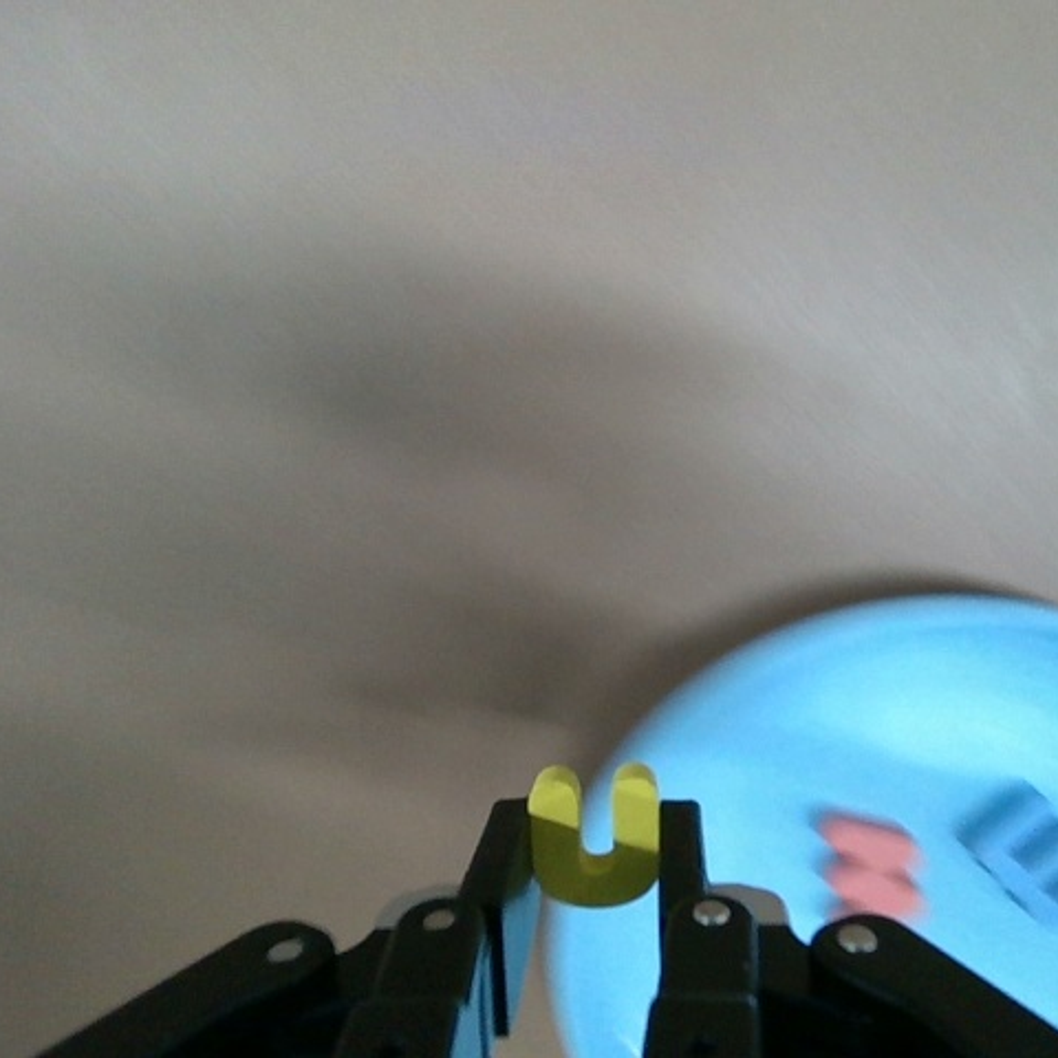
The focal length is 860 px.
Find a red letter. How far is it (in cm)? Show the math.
Position in the image: (871, 867)
Edge pixels: (829, 865), (920, 865)
Span in pixels = 920 − 829 = 91 px
True span ≈ 2.4 cm
Depth = focal length × true span ÷ span in pixels = 860 × 2.4 ÷ 91 = 22.7 cm
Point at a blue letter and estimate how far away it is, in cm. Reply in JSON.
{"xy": [1039, 851], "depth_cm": 22.3}
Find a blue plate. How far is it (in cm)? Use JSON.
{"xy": [1003, 730], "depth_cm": 22.1}
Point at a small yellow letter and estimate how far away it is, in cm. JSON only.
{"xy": [596, 880], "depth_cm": 14.2}
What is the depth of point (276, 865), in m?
0.246
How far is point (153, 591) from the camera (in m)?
0.231
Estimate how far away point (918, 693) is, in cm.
22.0
